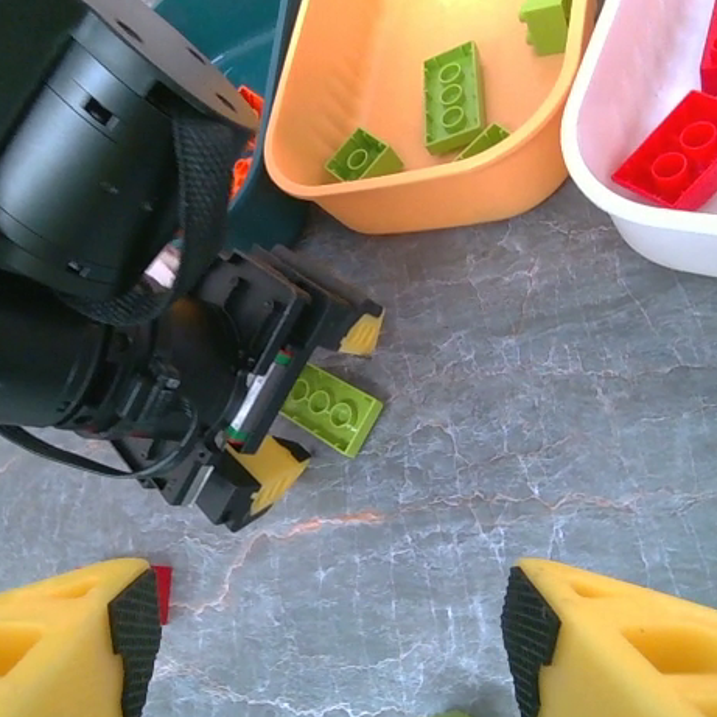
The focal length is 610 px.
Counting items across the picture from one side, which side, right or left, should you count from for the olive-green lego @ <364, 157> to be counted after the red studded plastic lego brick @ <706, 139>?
right
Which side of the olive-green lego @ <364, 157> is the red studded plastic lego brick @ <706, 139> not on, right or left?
left
